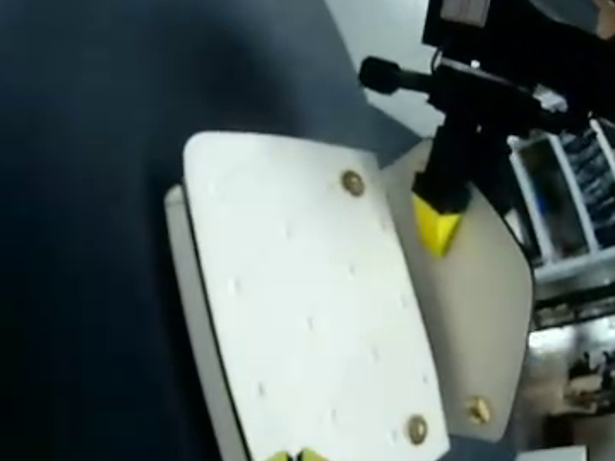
Between the point at x=571, y=374 and the point at x=14, y=158, the one lying at greater depth is the point at x=571, y=374.
Between the point at x=379, y=324 and the point at x=101, y=398, the one lying at greater depth is the point at x=379, y=324.
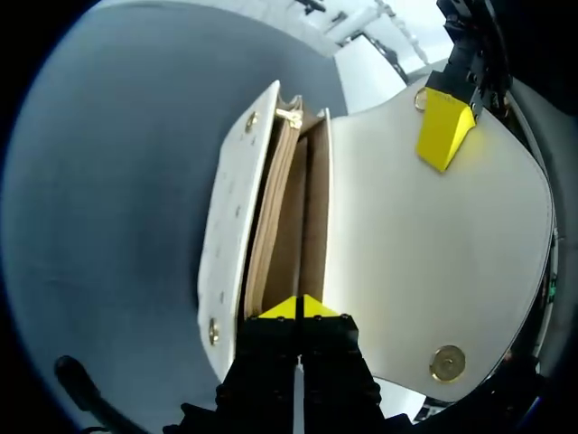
Between the point at x=223, y=84 and the point at x=275, y=164, the one lying at greater depth is the point at x=223, y=84.
Between the point at x=323, y=89 and the point at x=299, y=94, the one lying at greater depth is the point at x=323, y=89.
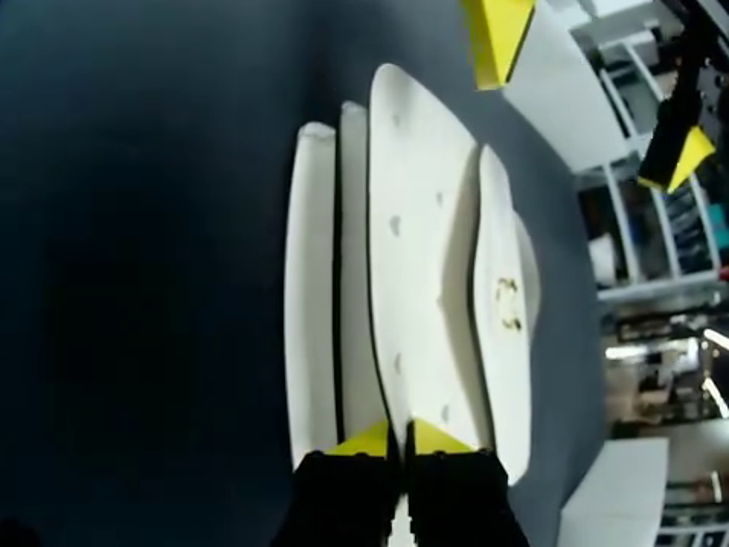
Between the point at x=273, y=168 and the point at x=653, y=221, the one lying at greater depth is the point at x=653, y=221.
Between the point at x=633, y=328 and the point at x=388, y=348, the one lying at greater depth is the point at x=633, y=328.
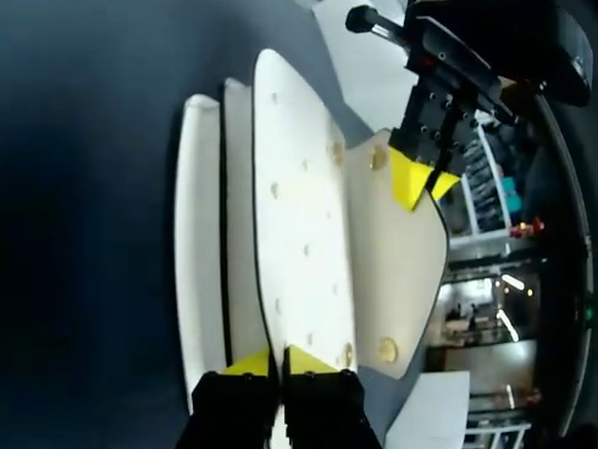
Between the point at x=437, y=360 and the point at x=345, y=171, the one lying at greater depth is the point at x=437, y=360.
Between the point at x=326, y=275 and the point at x=201, y=360, the one lying at greater depth is the point at x=326, y=275.
